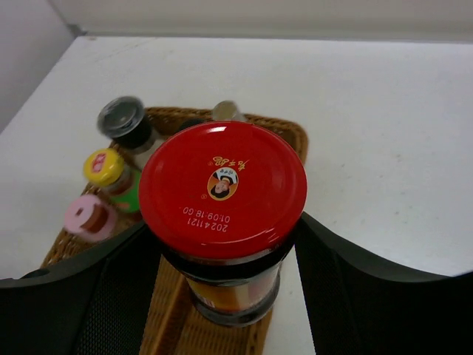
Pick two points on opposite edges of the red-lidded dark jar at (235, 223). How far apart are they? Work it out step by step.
True size ≈ 5.9 cm
Edges: (140, 197), (292, 239)
Size in pixels = √((292 - 140)² + (239 - 197)²) = 158 px
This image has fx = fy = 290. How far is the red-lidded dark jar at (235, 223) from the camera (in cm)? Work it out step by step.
Depth = focal length · true size / size in pixels = 290 · 5.9 / 158 = 10.8 cm
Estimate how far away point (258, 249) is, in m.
0.10
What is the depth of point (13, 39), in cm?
66.6
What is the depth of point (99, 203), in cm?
33.0
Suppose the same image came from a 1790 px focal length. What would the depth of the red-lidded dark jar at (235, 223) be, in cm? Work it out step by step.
Depth = focal length · true size / size in pixels = 1790 · 5.9 / 158 = 66.8 cm
